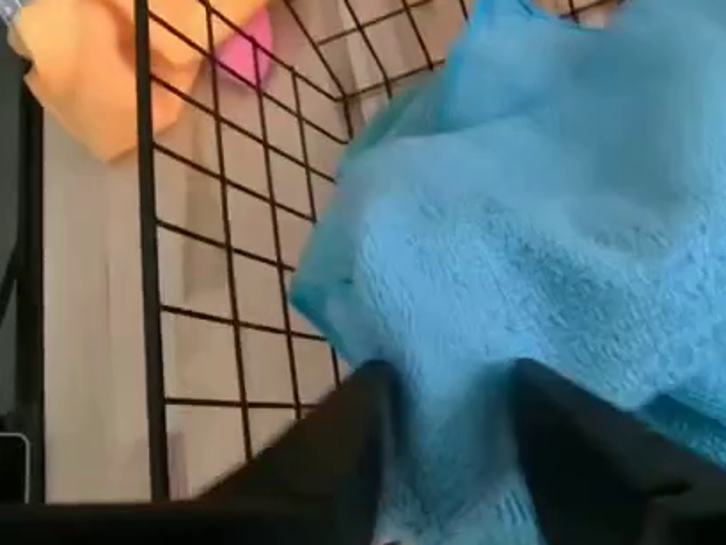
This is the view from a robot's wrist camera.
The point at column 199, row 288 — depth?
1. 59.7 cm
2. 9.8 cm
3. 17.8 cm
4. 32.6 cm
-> 4
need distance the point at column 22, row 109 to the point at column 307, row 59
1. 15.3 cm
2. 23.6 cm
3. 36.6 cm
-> 2
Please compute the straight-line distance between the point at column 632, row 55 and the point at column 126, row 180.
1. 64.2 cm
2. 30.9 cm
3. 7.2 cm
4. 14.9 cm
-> 2
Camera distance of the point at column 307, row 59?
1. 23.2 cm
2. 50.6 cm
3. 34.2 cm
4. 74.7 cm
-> 3
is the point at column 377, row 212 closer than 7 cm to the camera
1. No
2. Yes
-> 1
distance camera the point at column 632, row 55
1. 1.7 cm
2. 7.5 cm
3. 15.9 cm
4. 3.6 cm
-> 3
